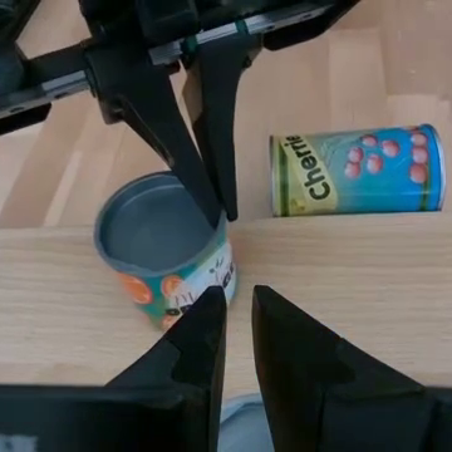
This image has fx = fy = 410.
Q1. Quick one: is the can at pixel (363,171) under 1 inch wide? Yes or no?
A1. no

